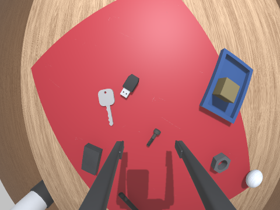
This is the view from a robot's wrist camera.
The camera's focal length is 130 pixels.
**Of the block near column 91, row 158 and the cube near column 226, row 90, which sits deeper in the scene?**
the block

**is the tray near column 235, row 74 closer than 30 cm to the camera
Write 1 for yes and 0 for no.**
1

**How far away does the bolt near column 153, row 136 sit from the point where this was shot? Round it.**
19 cm

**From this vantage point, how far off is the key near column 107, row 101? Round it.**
20 cm

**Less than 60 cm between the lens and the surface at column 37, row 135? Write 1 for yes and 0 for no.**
1

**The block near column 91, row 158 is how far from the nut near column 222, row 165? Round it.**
24 cm

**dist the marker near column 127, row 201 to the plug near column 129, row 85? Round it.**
23 cm

